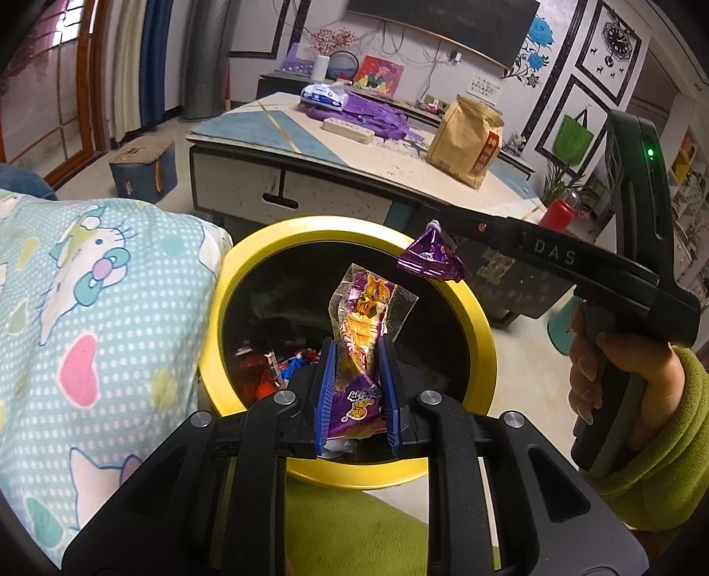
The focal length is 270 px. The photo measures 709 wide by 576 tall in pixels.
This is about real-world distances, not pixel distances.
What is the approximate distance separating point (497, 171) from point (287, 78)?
1379 millimetres

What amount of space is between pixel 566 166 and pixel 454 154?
1.729 m

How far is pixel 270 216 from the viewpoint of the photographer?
2.448 ft

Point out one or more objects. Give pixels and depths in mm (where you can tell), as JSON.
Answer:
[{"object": "yellow-rimmed black bin", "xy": [248, 266], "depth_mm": 242}, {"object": "Hello Kitty quilt", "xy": [89, 319]}, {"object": "purple wrapper", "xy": [432, 262], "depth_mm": 172}]

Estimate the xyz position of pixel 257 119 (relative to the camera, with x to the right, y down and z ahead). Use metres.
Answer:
(-0.302, -0.508, 0.702)

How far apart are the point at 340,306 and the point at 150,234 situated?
0.143m

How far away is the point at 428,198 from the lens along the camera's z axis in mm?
612

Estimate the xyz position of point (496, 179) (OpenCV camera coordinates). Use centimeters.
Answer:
(55.4, -40.3, 90.6)

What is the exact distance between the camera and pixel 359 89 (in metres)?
1.505

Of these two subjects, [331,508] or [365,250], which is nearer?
[331,508]

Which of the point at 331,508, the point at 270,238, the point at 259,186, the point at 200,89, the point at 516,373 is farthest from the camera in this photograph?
the point at 200,89

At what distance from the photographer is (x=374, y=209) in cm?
67.2

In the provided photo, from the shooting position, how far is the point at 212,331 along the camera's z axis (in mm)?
179

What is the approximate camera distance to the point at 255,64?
1562 mm

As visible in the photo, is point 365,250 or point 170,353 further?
point 365,250

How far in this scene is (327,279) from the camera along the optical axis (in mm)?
337

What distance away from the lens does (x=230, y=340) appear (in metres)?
0.215

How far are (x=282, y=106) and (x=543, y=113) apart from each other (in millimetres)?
1903
